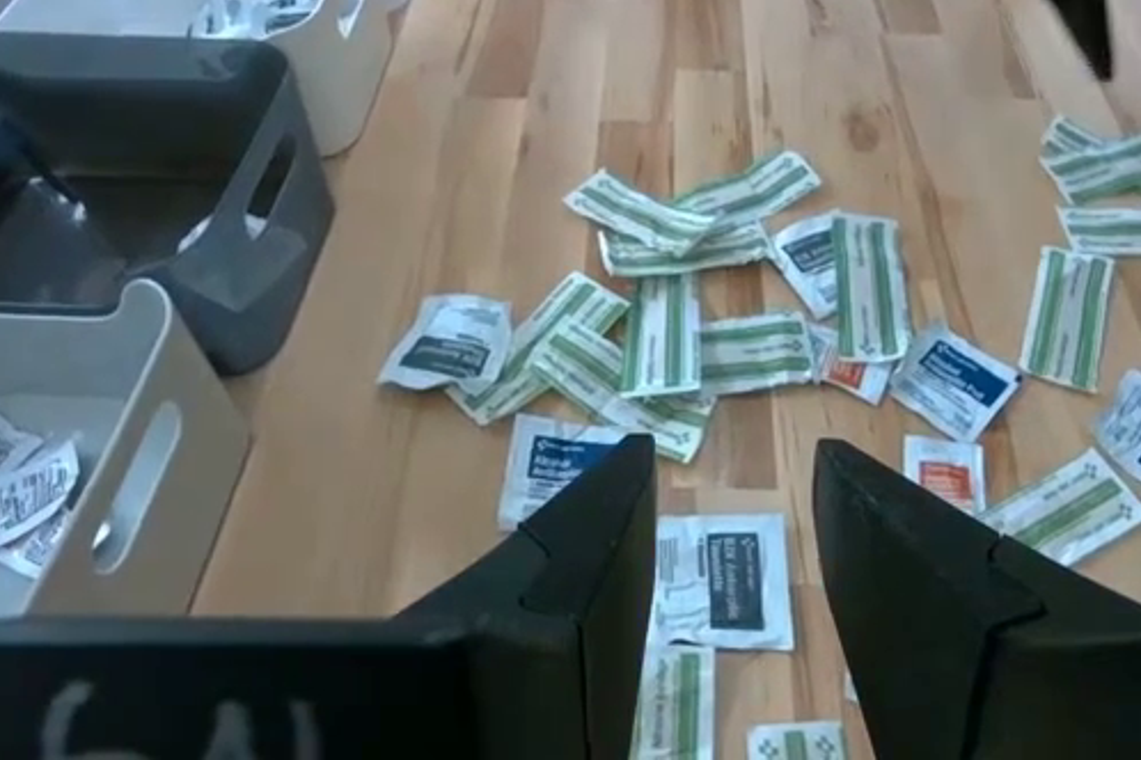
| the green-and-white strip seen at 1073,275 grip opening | 3.6cm |
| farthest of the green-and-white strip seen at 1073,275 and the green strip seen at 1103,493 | the green-and-white strip |
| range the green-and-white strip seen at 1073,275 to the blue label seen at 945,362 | 9.3cm |
